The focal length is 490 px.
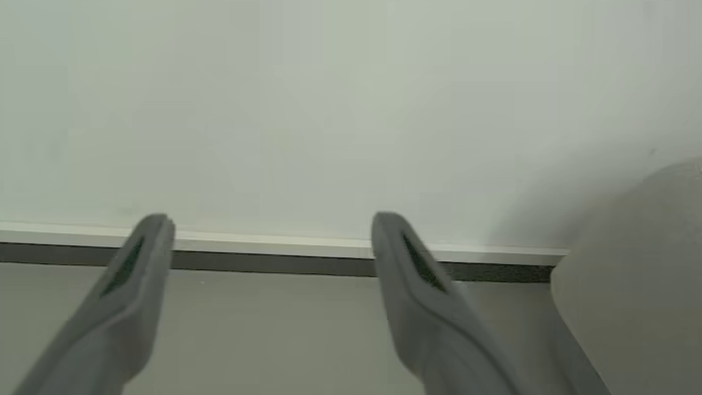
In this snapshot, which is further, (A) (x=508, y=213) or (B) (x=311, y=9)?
(A) (x=508, y=213)

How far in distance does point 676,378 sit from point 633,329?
6.1 cm

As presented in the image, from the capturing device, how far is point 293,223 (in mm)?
670

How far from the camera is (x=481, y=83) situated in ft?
1.96

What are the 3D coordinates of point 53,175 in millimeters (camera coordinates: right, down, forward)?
(-356, -27, 533)

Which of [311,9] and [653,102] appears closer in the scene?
[311,9]

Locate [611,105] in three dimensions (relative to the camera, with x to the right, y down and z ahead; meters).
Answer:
(0.319, -0.116, 0.662)

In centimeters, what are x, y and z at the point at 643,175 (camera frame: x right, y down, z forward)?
(40.7, -3.3, 75.9)

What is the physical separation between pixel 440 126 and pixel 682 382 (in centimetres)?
34.8

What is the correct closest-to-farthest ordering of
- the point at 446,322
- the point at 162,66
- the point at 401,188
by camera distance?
the point at 446,322 → the point at 162,66 → the point at 401,188

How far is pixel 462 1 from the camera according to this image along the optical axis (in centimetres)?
52.7

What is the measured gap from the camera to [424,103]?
23.46 inches

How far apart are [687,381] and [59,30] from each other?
684 mm

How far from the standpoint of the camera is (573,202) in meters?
0.76

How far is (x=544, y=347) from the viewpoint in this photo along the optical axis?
736 millimetres

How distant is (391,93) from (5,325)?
0.54 metres

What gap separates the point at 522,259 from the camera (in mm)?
805

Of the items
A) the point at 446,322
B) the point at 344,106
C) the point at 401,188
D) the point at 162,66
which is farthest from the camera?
the point at 401,188

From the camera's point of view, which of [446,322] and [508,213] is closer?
[446,322]

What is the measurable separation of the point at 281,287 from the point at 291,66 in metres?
0.32

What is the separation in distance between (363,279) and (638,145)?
16.22 inches

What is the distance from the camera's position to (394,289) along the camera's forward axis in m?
0.09

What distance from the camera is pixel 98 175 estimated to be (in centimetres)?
54.8
